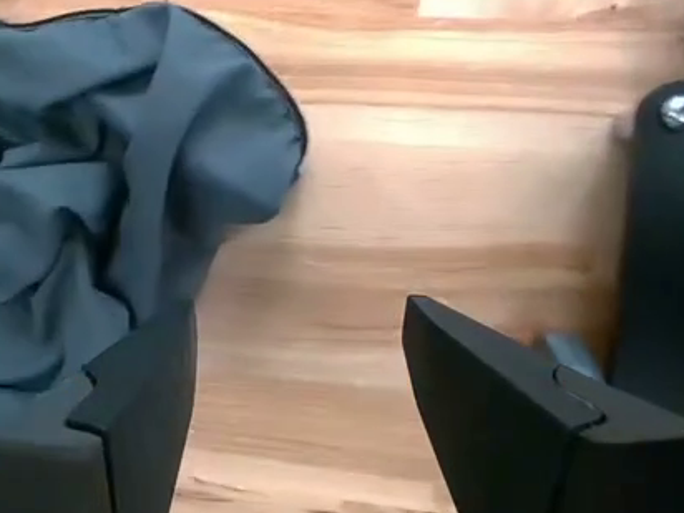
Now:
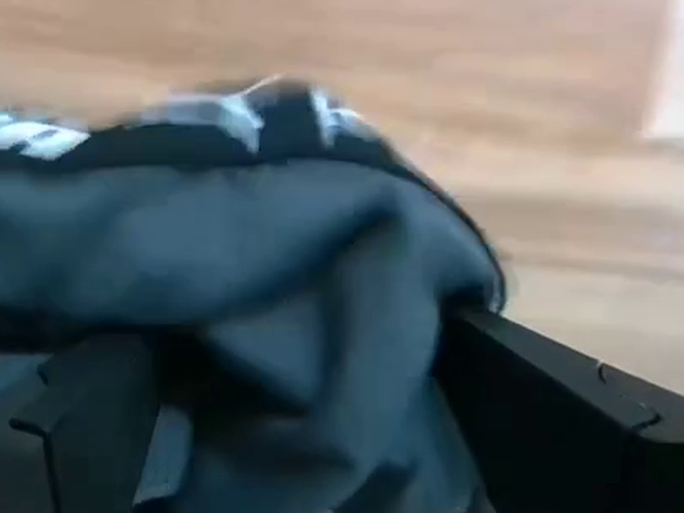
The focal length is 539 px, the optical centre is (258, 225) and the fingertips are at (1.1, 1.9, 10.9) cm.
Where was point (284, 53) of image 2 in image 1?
out of view
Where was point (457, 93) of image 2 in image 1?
[293, 0]
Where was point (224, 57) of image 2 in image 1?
out of view
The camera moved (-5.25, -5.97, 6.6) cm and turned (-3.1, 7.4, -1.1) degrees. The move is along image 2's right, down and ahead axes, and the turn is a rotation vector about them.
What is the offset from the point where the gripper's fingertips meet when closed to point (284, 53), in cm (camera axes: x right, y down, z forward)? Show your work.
Match in image 1: out of view, so can't triangulate
Depth ≈ 11.7 cm
Right of the camera = (x - centre x) * depth / focal length = (284 - 258) * 11.7 / 539 = 0.6 cm
Down from the camera = (y - centre y) * depth / focal length = (53 - 225) * 11.7 / 539 = -3.7 cm
Offset = (right, down, depth) - fingertips = (0.6, -3.7, 11.7) - (1.1, 1.9, 10.9) = (-0.5, -5.6, 0.8) cm
Would closing now pinch that exact spot? no
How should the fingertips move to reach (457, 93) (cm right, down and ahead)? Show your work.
Match in image 1: (293, 0)
Lens distortion: small
Without the rotation = (293, 0) rotated by (3.1, -7.4, 1.1) degrees = (228, -35)
Shift in x = 228 - 457 = -229 px
Pixels from centre = 228 - 258 = -30 px
Depth = (focal length * move right - pixels from centre * move ahead) / shift = (539 * (-5.25) - (-30) * 6.6) / (-229) = (-2829.75 - (-198)) / (-229) = -2631.75 / (-229) = 11.5 cm
Right of the camera = (x - centre x) * depth / focal length = (457 - 258) * 11.5 / 539 = 4.2 cm
Down from the camera = (y - centre y) * depth / focal length = (93 - 225) * 11.5 / 539 = -2.8 cm
Offset = (right, down, depth) - fingertips = (4.2, -2.8, 11.5) - (1.1, 1.9, 10.9) = (3.1, -4.7, 0.6) cm
Would closing now pinch that exact spot? no
